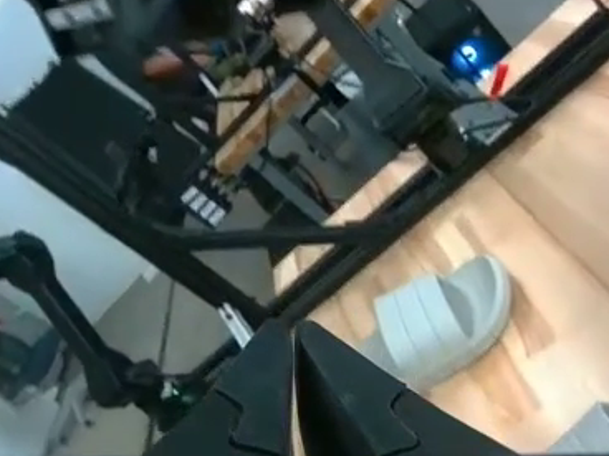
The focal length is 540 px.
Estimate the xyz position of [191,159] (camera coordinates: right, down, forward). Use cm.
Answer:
(-42.2, -25.3, 197.7)

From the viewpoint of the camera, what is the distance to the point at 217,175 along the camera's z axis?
1935mm

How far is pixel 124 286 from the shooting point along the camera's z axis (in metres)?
4.541

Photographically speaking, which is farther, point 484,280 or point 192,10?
point 484,280

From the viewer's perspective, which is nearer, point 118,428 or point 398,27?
point 398,27

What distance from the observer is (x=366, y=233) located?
0.749 m

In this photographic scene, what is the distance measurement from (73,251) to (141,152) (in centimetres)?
259.4

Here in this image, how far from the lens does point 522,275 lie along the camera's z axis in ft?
1.841

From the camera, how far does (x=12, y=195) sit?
4.020 metres

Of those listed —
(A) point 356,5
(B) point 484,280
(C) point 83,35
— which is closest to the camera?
(C) point 83,35

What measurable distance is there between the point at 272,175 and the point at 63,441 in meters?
3.055

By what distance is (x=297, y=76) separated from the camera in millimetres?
1659

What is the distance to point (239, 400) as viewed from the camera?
69mm

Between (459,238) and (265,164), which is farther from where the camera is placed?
(265,164)

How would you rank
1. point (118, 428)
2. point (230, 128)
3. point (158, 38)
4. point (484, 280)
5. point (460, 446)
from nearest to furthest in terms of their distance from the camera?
point (460, 446)
point (158, 38)
point (484, 280)
point (230, 128)
point (118, 428)

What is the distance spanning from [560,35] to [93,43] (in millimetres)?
650

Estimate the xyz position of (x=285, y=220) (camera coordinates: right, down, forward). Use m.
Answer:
(-0.072, -0.026, 1.918)

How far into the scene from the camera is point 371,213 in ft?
2.649

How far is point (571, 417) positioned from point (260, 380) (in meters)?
0.436

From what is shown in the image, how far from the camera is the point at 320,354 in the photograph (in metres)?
0.088

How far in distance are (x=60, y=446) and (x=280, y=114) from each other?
3261 mm

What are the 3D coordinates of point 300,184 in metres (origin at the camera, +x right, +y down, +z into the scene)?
(-0.019, -0.151, 1.884)

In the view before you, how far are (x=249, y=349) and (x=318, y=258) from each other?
29.53 inches
